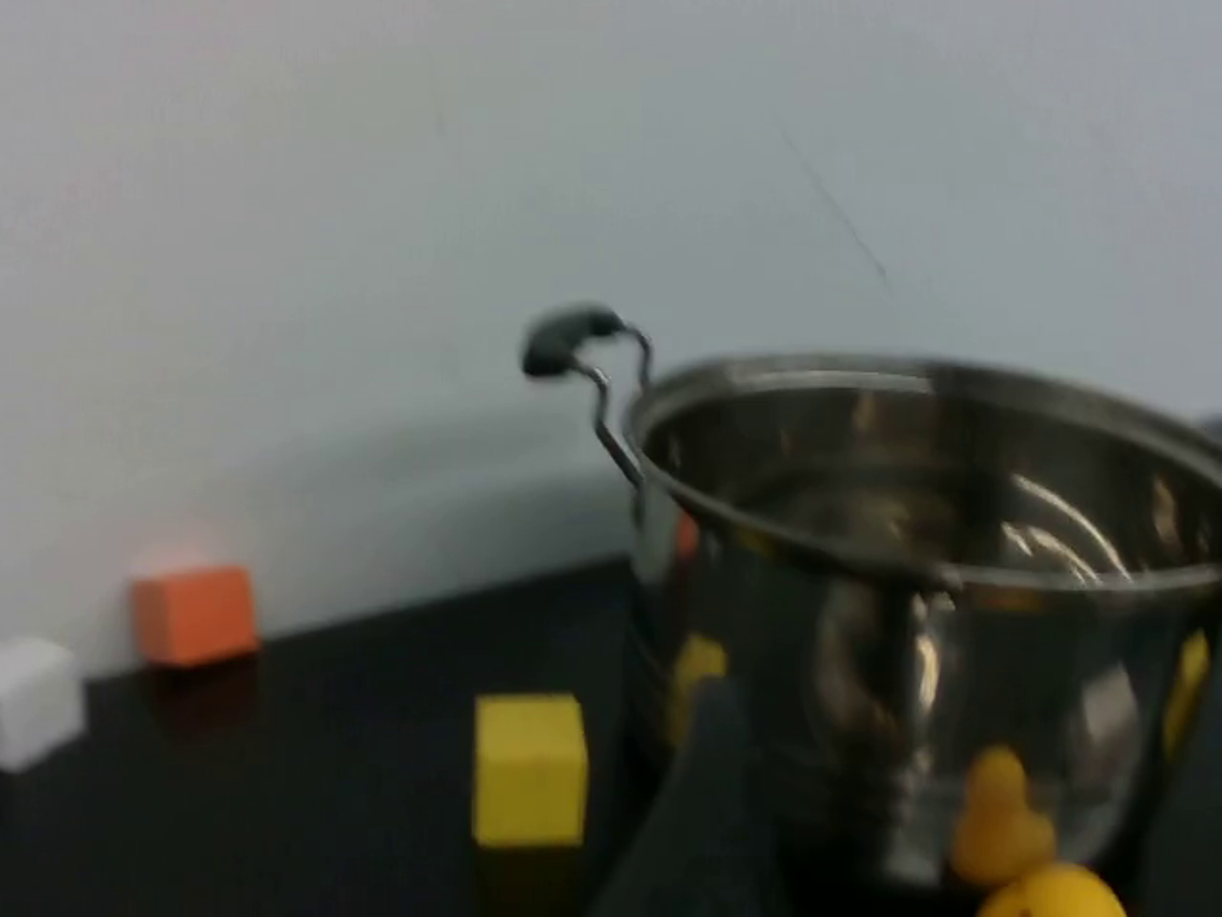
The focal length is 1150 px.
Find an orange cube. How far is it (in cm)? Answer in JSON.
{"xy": [197, 612], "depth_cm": 49.8}
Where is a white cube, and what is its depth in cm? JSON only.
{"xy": [41, 679], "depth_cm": 43.8}
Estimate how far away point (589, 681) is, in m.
0.525
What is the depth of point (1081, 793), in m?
0.381
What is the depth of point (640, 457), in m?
0.409
